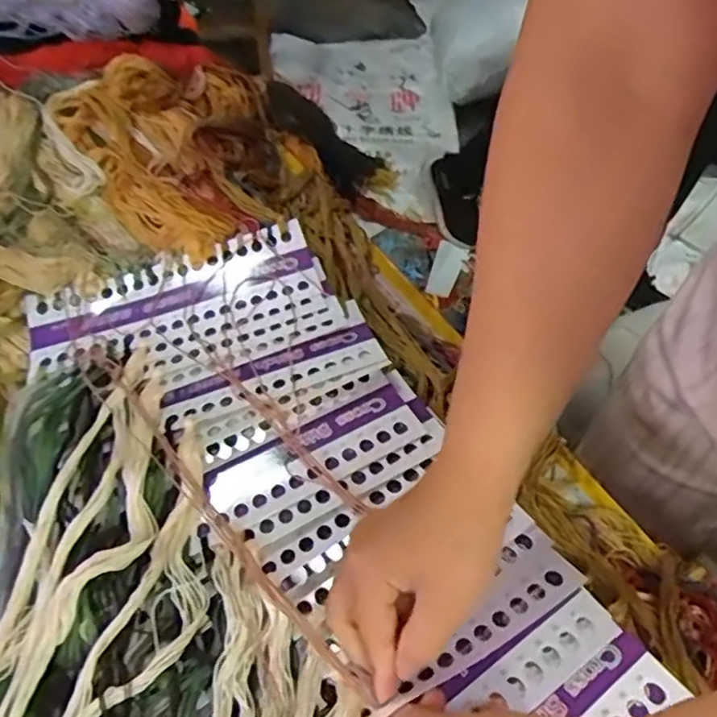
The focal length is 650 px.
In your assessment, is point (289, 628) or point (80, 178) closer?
point (289, 628)

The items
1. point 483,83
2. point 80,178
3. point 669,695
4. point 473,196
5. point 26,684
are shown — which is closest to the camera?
point 669,695

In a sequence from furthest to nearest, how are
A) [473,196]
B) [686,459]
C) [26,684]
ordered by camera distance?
[473,196], [686,459], [26,684]

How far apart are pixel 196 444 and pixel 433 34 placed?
1833 millimetres

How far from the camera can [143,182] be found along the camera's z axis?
61.4cm

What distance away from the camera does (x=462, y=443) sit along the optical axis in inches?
13.31

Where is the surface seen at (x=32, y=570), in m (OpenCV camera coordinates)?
(-0.213, 0.138, 0.423)

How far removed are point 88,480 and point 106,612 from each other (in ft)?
0.301

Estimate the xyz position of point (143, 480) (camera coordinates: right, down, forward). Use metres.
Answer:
(-0.141, 0.080, 0.424)

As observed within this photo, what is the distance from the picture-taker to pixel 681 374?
0.473m

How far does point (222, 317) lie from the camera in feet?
1.735

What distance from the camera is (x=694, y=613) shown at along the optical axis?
415 millimetres

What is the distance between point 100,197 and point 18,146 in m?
0.098

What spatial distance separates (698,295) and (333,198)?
1.179ft

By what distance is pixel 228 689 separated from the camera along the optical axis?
36.6 centimetres

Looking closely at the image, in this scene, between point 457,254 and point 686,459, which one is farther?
point 457,254

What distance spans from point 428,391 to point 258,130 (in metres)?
0.377

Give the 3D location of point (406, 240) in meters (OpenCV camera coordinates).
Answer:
(0.110, -0.270, 1.486)

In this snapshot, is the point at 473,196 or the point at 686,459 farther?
the point at 473,196

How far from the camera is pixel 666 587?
1.432ft

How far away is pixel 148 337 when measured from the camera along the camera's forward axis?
1.722 feet

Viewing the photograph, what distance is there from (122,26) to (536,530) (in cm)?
65.3

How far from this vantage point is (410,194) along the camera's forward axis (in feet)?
5.059
